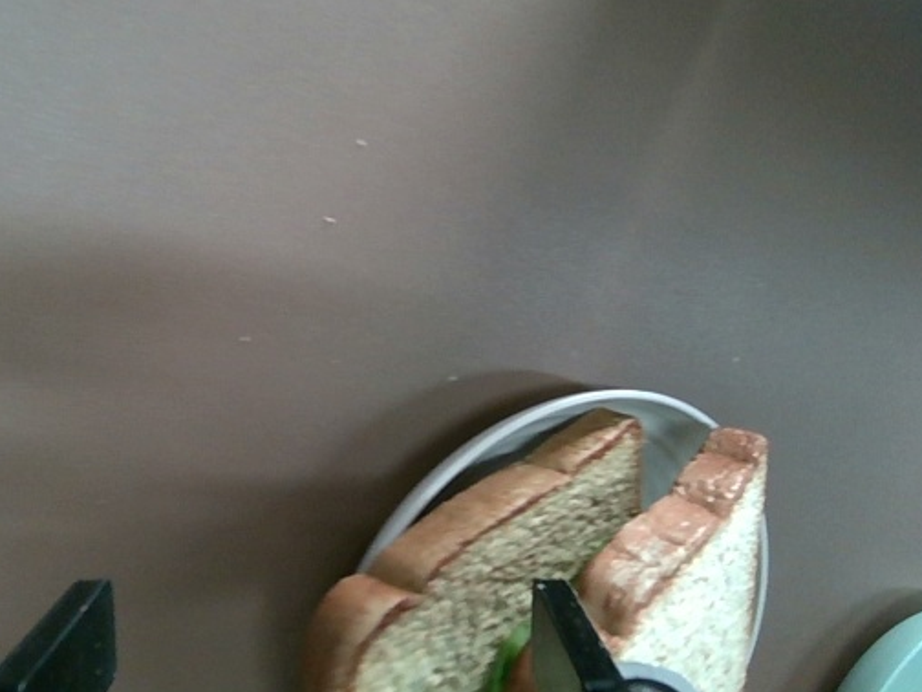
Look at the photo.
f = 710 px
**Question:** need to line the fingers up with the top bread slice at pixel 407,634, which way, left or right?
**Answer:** right

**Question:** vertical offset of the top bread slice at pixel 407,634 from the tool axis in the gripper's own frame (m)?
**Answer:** down by 0.027 m

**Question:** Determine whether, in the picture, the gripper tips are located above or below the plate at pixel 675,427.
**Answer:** below

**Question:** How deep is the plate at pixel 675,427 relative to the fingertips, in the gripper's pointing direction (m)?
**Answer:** 0.100 m

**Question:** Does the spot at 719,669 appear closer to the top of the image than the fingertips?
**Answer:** no

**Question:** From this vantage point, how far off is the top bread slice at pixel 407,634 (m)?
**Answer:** 0.198 m

